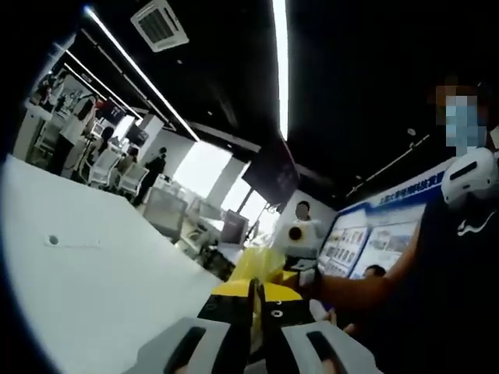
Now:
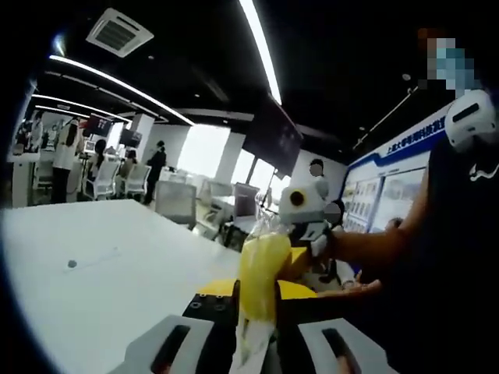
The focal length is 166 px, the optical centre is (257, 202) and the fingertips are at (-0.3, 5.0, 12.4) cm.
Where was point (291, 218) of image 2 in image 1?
[286, 251]
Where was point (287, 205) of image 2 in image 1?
[284, 238]
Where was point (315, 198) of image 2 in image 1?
[312, 236]
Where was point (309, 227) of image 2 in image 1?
[300, 261]
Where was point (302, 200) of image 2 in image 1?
[299, 236]
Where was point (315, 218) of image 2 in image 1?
[308, 255]
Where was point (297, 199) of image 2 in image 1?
[295, 234]
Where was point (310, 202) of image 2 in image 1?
[307, 239]
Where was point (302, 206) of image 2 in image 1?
[299, 241]
